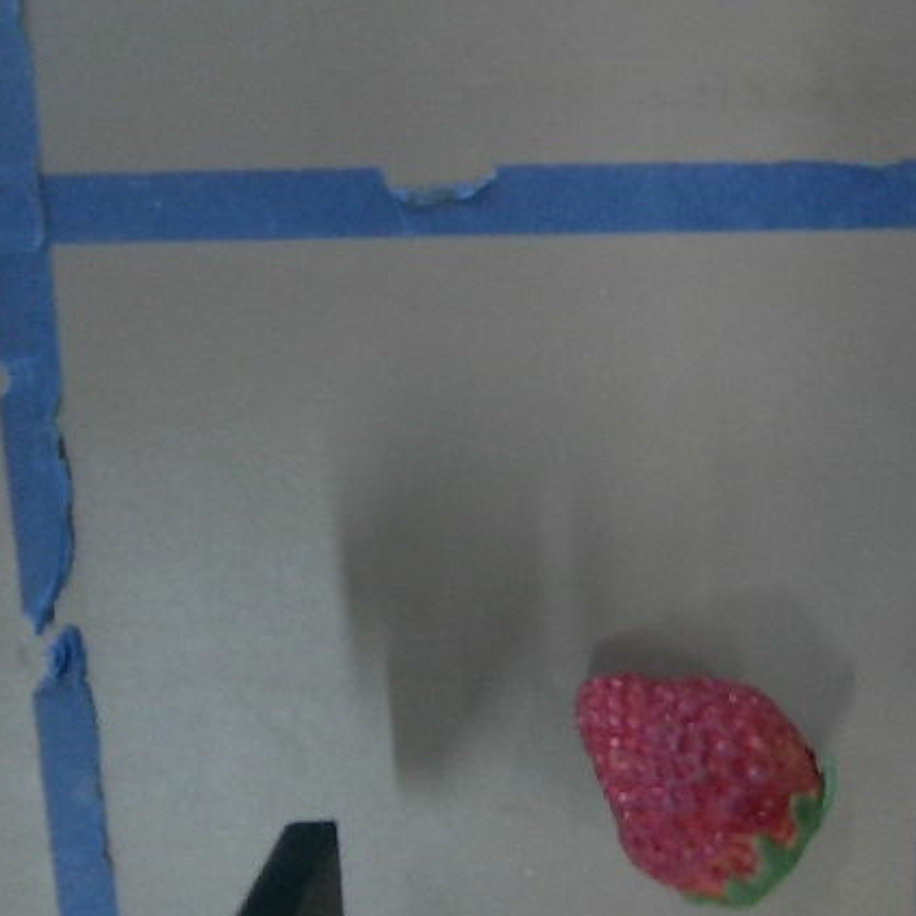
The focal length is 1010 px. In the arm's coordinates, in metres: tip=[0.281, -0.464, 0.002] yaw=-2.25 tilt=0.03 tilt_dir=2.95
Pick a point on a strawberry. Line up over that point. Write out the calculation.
Strawberry: pixel (715, 789)
Going straight down, the gripper lands at: (621, 826)
Error right in the image ≈ 0.012 m
Error up in the image ≈ 0.017 m
Image right, in the arm's axes = (cos(yaw), sin(yaw)) = (cos(-2.25), sin(-2.25)) = (-0.628, -0.778)
Image up, in the arm's axes = (-sin(yaw), cos(yaw)) = (0.778, -0.628)
Move = error right * image right + error up * image up = 0.012 * (-0.628, -0.778) + 0.017 * (0.778, -0.628) = (0.006, -0.020) m
New position = tip + move = (0.281, -0.464) + (0.006, -0.020) = (0.287, -0.484) m
Length of the move = sqrt(0.006^2 + (-0.020)^2) = 0.021 m
Lined up before moving (within 0.02 m)? 0.021 >= 0.02, so no
